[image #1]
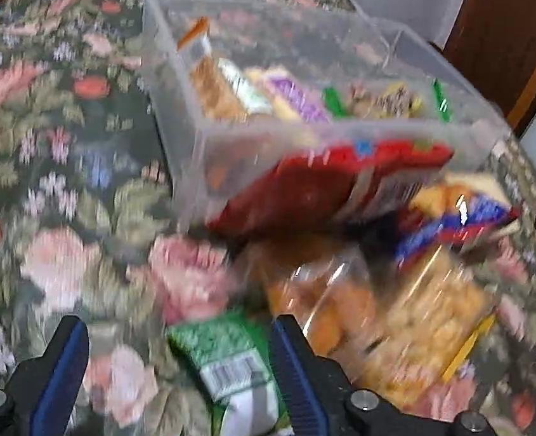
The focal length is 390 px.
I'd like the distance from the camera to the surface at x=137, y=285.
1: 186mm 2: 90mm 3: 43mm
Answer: 1
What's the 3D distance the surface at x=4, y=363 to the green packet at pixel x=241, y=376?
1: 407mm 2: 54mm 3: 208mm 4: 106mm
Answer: 4
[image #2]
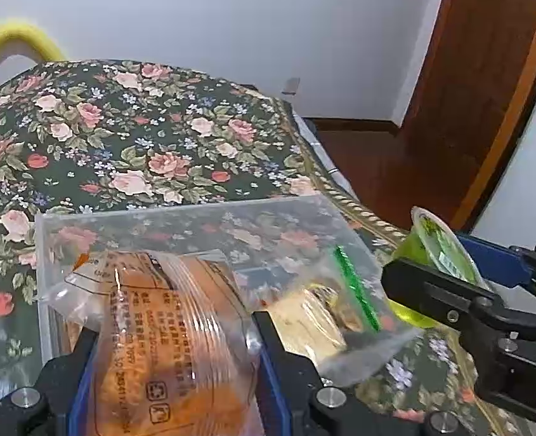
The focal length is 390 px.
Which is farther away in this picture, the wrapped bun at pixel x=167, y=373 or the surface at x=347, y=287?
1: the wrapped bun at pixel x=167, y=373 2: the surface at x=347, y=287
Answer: 2
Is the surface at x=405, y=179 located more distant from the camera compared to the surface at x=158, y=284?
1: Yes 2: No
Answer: 1
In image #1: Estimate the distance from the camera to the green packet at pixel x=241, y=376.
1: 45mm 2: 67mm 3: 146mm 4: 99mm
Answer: 3
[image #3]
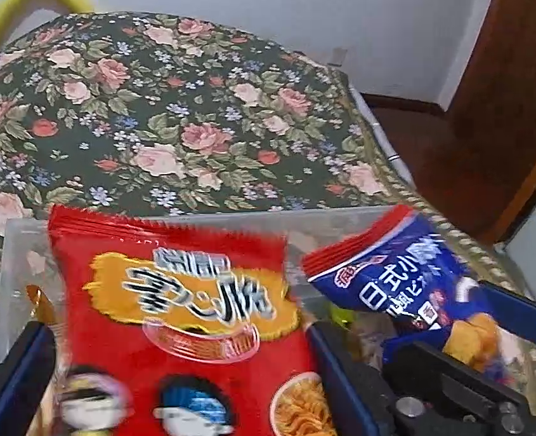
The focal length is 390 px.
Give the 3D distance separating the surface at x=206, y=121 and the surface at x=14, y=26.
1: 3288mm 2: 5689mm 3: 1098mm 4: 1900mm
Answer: 3
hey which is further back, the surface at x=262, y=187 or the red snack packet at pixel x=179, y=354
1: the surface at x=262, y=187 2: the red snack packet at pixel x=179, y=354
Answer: 1
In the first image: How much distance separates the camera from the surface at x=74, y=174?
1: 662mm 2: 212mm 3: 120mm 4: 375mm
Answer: 2
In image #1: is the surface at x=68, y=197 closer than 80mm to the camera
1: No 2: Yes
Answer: 1
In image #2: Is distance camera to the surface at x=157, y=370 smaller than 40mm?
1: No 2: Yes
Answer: 1
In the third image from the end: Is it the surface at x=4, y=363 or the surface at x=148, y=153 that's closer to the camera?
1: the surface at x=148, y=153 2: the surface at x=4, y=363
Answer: 2
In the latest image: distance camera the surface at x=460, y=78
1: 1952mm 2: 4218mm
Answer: 1
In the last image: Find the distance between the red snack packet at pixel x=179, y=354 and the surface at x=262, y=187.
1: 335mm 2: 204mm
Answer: 1
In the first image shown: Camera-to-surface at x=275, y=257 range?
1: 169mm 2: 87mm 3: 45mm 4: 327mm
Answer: 1
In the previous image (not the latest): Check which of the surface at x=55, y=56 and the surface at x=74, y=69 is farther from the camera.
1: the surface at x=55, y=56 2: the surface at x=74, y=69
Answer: 1
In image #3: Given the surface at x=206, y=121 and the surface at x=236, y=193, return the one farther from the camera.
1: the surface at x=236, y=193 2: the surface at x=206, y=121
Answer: 2
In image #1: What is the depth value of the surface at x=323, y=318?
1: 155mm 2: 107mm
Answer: 1
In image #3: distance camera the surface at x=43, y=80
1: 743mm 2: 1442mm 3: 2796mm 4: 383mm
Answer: 4
